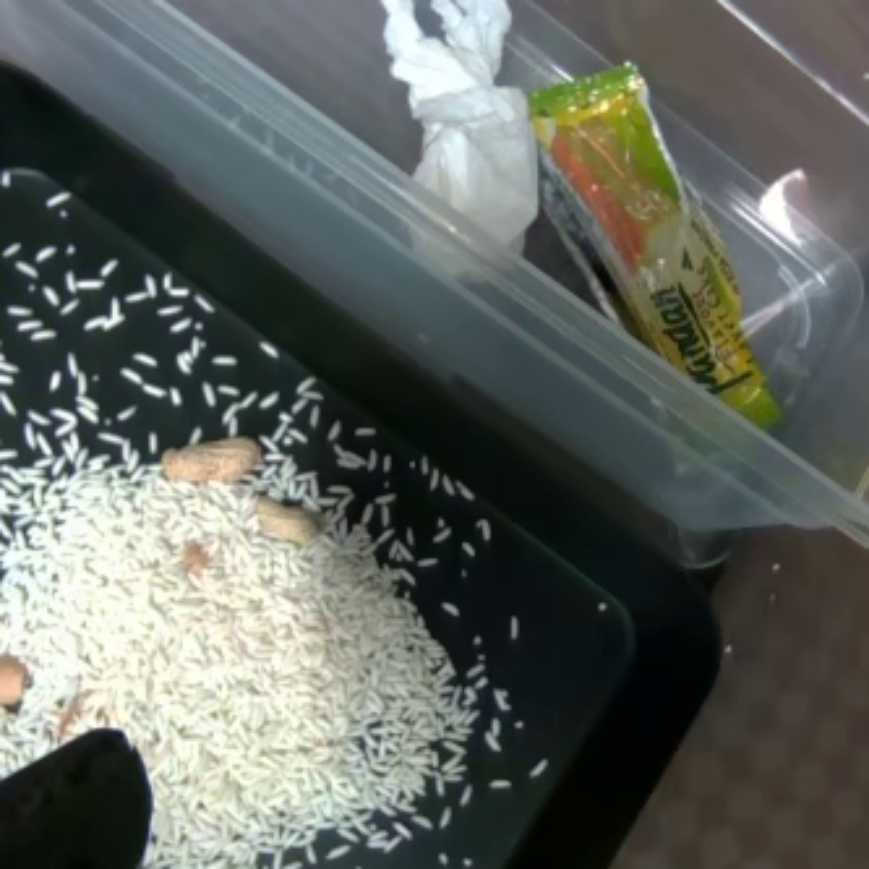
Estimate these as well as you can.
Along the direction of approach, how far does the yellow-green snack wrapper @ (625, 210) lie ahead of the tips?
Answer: approx. 21.6 centimetres
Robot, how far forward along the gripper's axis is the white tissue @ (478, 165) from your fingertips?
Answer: approx. 19.6 centimetres
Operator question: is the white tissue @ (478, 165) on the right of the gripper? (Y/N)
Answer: N
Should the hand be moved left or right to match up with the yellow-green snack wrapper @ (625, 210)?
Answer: right
